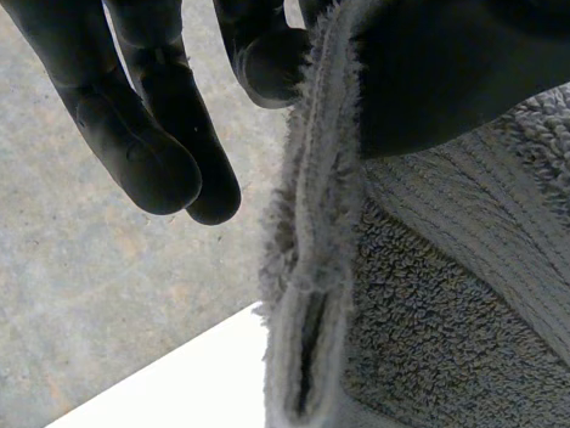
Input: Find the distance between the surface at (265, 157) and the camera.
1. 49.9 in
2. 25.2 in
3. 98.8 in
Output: 2.
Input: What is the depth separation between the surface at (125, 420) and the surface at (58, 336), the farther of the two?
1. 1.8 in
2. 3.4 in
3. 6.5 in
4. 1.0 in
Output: 2.
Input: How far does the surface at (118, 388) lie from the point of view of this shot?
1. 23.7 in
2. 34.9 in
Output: 1.
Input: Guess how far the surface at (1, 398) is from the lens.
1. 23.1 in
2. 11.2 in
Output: 1.
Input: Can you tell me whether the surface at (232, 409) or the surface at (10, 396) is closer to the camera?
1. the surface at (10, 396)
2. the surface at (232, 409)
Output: 2.
